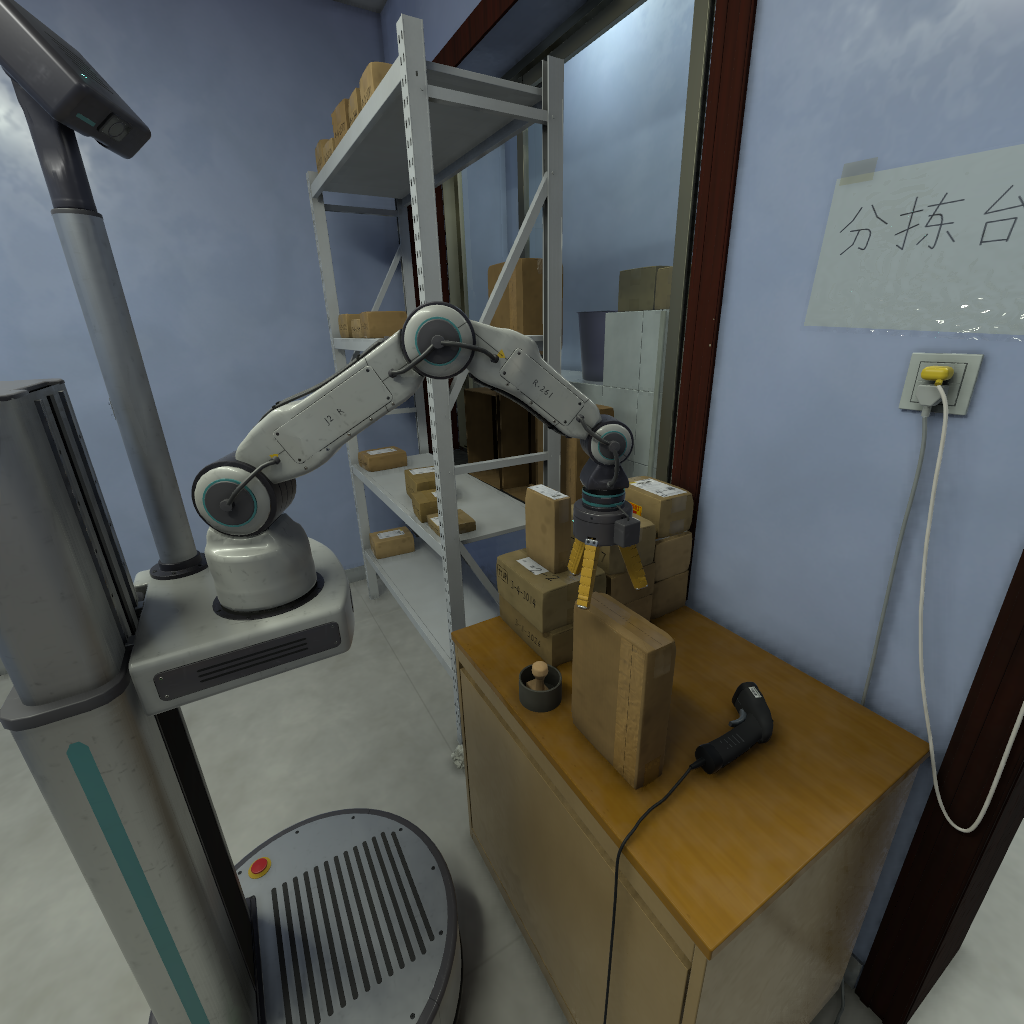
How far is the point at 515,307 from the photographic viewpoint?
1.698m

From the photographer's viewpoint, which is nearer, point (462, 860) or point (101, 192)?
point (462, 860)

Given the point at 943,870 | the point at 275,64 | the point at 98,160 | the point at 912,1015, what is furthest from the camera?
the point at 275,64

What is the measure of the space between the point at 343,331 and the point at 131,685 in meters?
1.837

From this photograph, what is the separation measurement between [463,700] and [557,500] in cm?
58.5

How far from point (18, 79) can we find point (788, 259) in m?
1.106

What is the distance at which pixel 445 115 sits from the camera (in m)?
1.338

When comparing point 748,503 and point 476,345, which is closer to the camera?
point 476,345

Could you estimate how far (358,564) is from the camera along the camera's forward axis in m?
2.871

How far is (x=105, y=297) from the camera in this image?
658mm

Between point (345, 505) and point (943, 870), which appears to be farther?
point (345, 505)

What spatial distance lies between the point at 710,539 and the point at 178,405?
7.575 feet

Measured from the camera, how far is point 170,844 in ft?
2.104

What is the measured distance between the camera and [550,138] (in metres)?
1.244

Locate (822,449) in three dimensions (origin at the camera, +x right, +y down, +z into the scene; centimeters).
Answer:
(57.8, -11.6, 90.6)

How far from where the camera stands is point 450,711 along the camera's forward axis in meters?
1.886

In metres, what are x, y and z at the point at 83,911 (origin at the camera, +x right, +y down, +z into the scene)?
(-1.110, 1.035, 1.261)

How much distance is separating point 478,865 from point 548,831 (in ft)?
1.920

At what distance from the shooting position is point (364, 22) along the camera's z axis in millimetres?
2139

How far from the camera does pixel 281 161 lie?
7.007ft

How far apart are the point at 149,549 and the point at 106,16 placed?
2063 mm

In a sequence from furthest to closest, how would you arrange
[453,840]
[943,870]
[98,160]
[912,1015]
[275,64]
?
[275,64]
[98,160]
[453,840]
[912,1015]
[943,870]

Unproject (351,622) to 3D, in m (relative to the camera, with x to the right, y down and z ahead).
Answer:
(-0.245, 0.168, 0.742)
